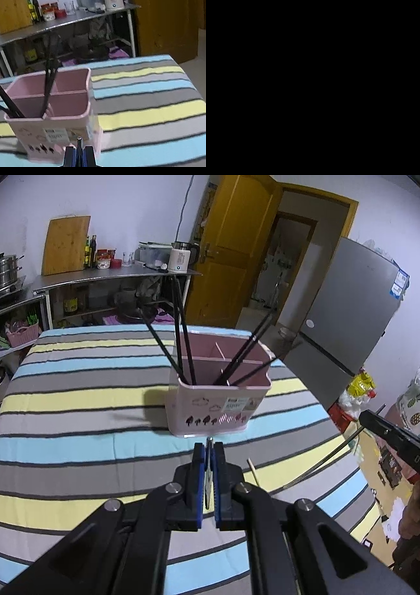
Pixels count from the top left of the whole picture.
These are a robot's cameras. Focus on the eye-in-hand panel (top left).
> Looking from the camera, how much further away is point (14, 15) than point (78, 119)? Round it.
Point (14, 15) is 118 centimetres farther back.
> How much distance separates the camera from point (150, 119)? Round it.
Depth: 38 centimetres.
> How far away from the viewer does the wooden cutting board at (11, 6) sit? Round it.
Somewhere near 141 centimetres.
> Let me check the distance from point (96, 145) to the wooden cutting board at (11, 6). Round it.
Approximately 154 centimetres.
